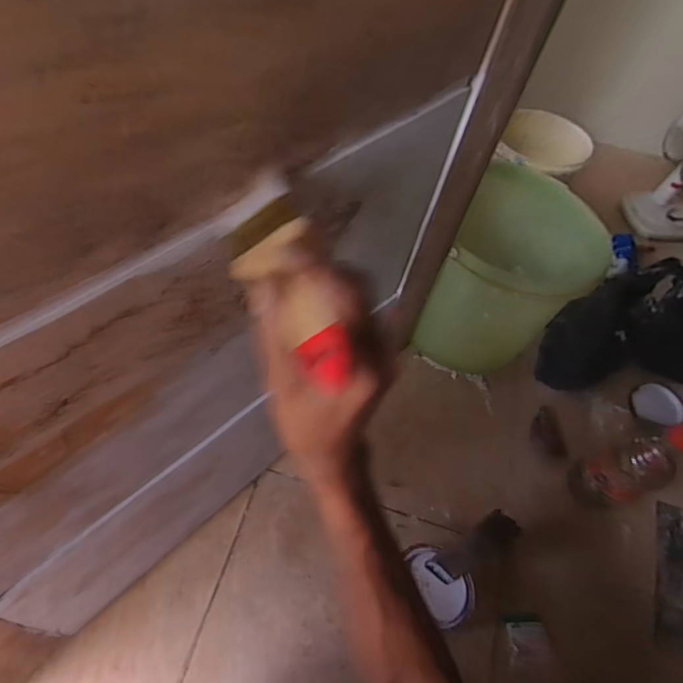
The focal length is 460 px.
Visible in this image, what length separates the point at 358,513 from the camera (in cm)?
28.9

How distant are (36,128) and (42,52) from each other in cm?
2.7

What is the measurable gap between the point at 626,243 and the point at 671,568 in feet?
2.319

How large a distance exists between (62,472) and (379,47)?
387 millimetres

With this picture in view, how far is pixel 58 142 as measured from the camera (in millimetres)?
197

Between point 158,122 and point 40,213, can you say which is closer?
point 40,213

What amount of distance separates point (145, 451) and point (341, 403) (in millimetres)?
266

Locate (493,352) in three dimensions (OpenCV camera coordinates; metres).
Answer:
(0.274, 0.032, 0.913)

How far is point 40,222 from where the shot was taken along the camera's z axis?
0.209 meters

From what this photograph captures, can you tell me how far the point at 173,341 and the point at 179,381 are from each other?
0.053 m

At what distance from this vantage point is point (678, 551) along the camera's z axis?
770 mm

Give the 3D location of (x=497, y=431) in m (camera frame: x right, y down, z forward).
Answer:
(0.274, 0.174, 0.866)

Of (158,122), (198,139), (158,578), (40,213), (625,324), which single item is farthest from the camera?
(625,324)

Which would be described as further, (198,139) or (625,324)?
(625,324)

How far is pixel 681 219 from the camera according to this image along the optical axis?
4.306 ft

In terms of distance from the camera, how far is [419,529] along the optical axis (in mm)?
697

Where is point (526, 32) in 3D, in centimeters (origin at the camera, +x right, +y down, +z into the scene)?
(15.8, -27.1, 48.4)

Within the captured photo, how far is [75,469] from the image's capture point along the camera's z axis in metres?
0.345

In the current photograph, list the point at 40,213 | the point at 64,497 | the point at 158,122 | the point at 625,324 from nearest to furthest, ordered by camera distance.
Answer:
the point at 40,213 < the point at 158,122 < the point at 64,497 < the point at 625,324

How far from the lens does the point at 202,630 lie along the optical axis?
56.2 centimetres

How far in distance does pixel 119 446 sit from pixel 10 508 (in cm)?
9.5

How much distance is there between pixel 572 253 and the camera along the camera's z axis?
859mm

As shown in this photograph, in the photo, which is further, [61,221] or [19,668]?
[19,668]
